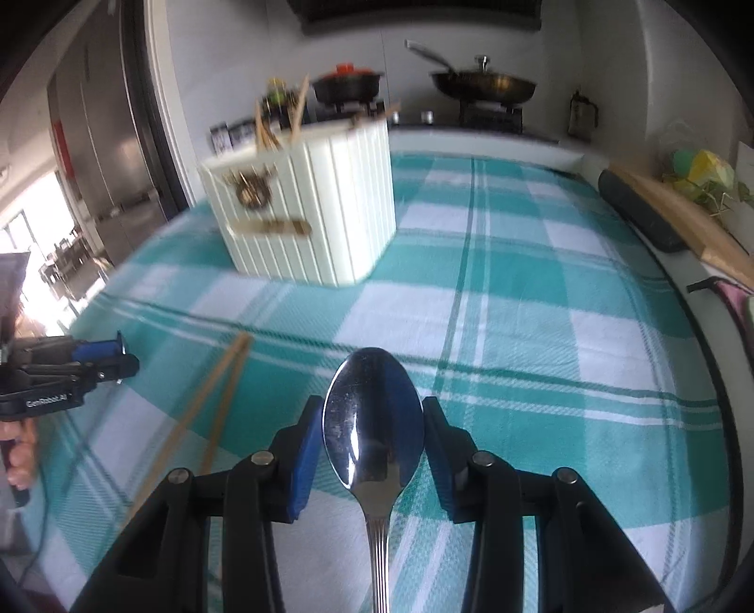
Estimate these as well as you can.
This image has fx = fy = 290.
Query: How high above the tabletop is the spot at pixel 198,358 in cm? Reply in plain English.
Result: Relative to the tabletop, the height of the spot at pixel 198,358 is 0.0 cm.
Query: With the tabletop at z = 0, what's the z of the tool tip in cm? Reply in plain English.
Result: To bring its tips level with the tabletop, the hand must descend 3.5 cm.
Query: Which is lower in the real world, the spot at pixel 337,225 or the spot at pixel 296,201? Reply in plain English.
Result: Of the spot at pixel 337,225 and the spot at pixel 296,201, the spot at pixel 337,225 is lower.
